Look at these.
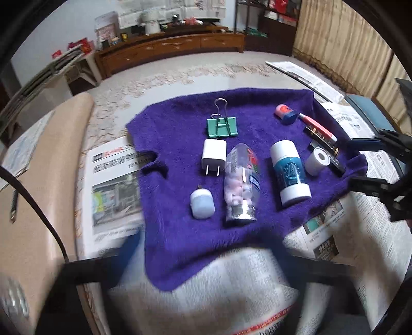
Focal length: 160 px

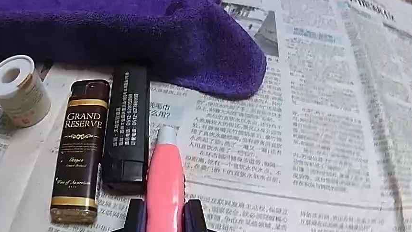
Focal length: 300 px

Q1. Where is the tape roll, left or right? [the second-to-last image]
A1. right

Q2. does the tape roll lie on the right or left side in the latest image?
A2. left

